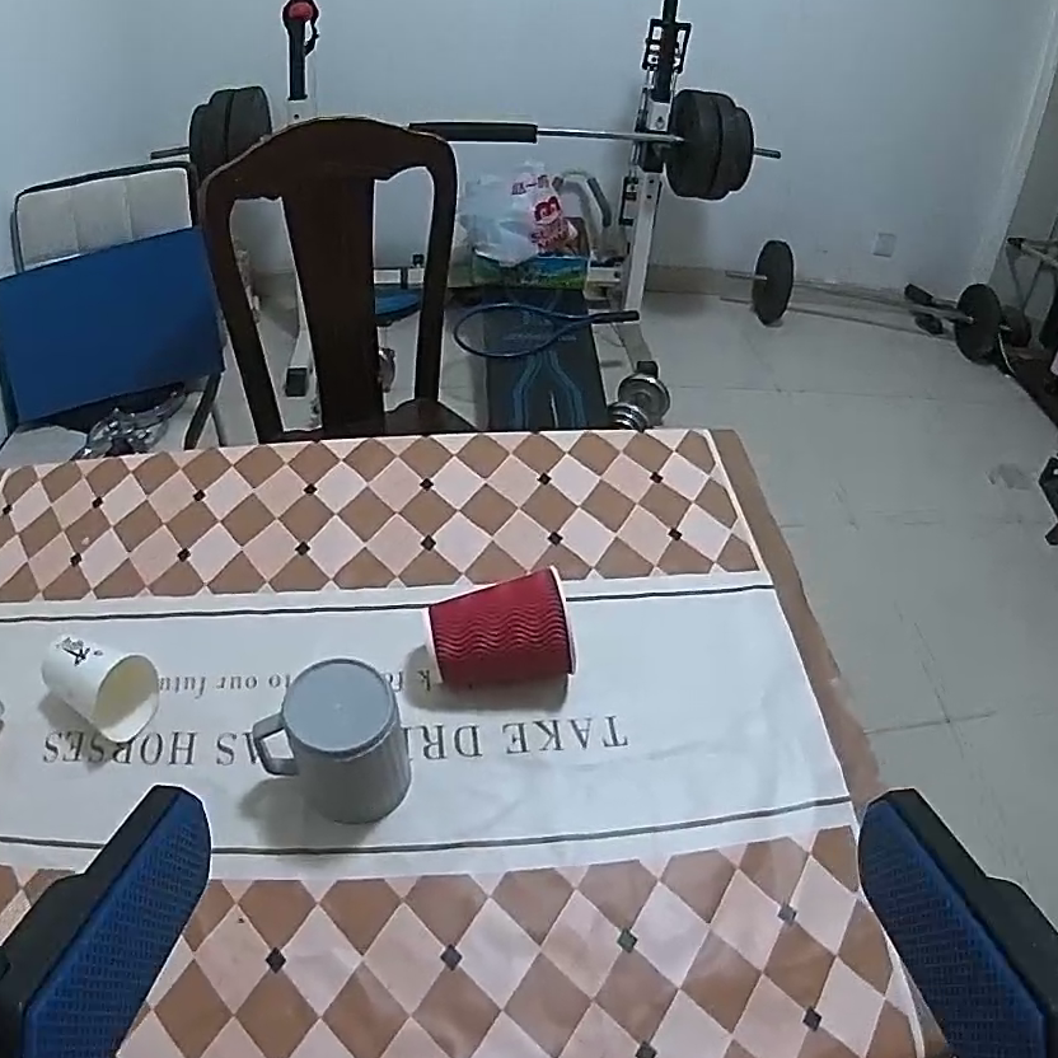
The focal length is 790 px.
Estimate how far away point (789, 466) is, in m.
1.99
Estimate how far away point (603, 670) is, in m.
0.65
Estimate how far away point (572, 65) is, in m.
1.99
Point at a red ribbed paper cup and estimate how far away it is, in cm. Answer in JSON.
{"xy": [506, 632], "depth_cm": 58.3}
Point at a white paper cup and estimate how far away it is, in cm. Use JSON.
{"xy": [103, 684], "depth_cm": 52.4}
